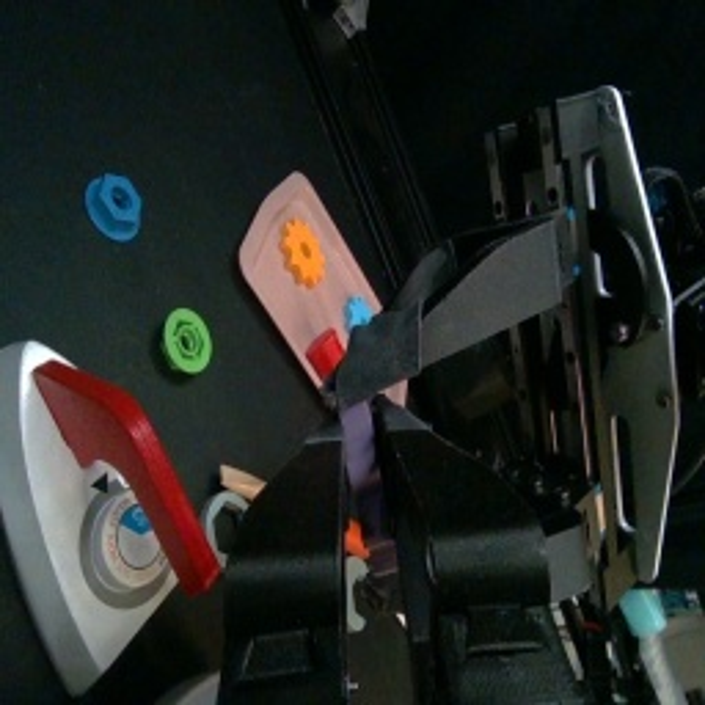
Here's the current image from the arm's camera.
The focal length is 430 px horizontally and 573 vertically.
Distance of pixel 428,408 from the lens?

0.543 m.

